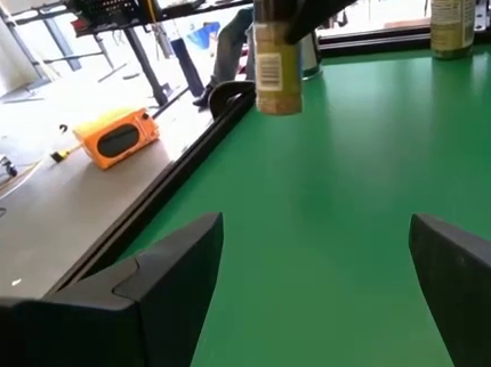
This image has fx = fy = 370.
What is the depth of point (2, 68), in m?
3.903
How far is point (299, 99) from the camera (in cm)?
35.8
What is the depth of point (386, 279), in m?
0.266
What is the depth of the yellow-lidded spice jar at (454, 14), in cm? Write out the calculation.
Actual span ~ 5.6 cm
Edges: (432, 14), (475, 14)
Apparent span = 475 - 432 = 43 px
Depth = focal length * actual span / apparent span = 370 * 5.6 / 43 = 48.2 cm
